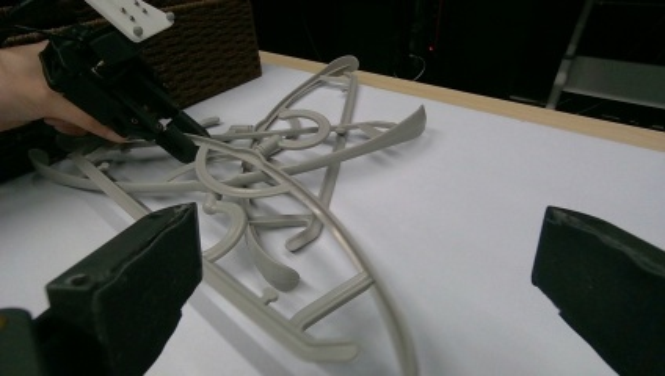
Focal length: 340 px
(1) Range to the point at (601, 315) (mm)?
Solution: 72
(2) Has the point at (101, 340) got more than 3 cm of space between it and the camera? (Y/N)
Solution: Y
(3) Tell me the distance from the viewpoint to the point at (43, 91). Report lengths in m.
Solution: 0.282
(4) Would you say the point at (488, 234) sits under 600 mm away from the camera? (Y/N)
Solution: Y
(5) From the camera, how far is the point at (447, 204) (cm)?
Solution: 28.8
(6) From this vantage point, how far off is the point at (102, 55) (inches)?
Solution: 10.2
